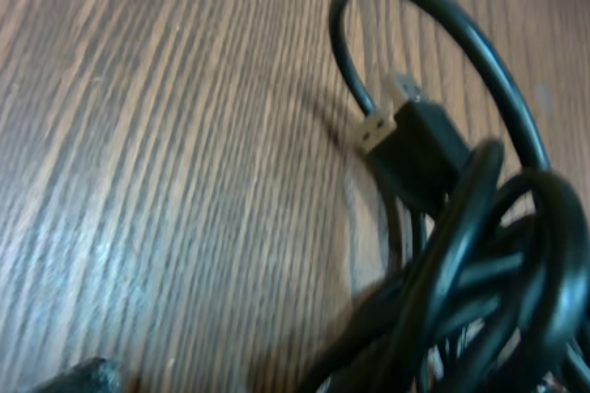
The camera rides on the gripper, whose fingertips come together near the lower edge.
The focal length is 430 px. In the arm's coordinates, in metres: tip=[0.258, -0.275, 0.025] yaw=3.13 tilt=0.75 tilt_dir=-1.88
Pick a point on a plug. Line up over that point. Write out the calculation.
Plug: pixel (411, 144)
Going straight down, the gripper lands at: (306, 385)
Offset right in the image: about 0.030 m
Offset up in the image: about 0.064 m
Image right, in the arm's axes = (cos(yaw), sin(yaw)) = (cos(3.13), sin(3.13)) = (-1.000, 0.012)
Image up, in the arm's axes = (-sin(yaw), cos(yaw)) = (-0.012, -1.000)
Move = offset right * image right + offset up * image up = 0.030 * (-1.000, 0.012) + 0.064 * (-0.012, -1.000) = (-0.031, -0.064) m
Goal = tip + move = (0.258, -0.275) + (-0.031, -0.064) = (0.227, -0.339) m
Distance to move = sqrt((-0.031)^2 + (-0.064)^2) = 0.071 m
Lined up to begin with (within 0.02 m)? 0.071 >= 0.02, so no
